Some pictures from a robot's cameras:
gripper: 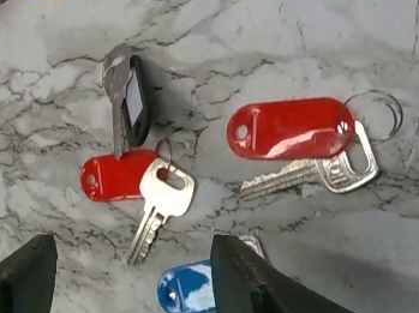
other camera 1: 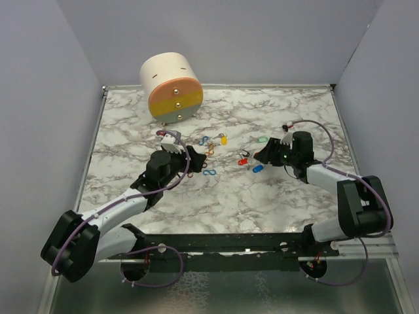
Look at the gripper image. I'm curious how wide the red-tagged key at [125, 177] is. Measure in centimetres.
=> 2.0
